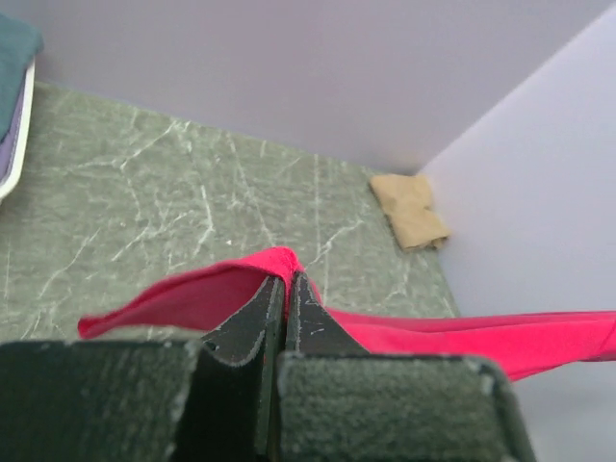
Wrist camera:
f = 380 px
Query: For this image, is pixel <45, 181> less than 40 cm away from the camera? Return a boolean.
Result: false
Query: Work out how far pixel <251, 206> is from the camera's viewpoint. Round it.
Result: around 76 cm
Query: Which of pixel <588, 127> and pixel <492, 147> is at the front, depth-wise?
Result: pixel <588, 127>
Query: Compute the depth of pixel <47, 60> in camera coordinates. Round it.
Result: around 62 cm
Query: depth of pixel <449, 382>
Round it.
Result: around 3 cm
Query: i need the depth for pixel <585, 88>
Round it.
Result: around 79 cm
